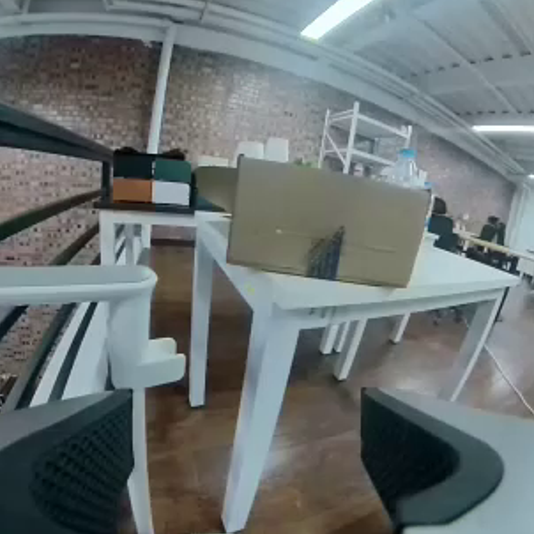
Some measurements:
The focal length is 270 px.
How wide is the cardboard box from the gripper's point of view? In millimetres, please. Reply in plain English.
Maybe 128 mm.
please estimate depth for the cardboard box
In millimetres, please. Reply in plain English.
307 mm.
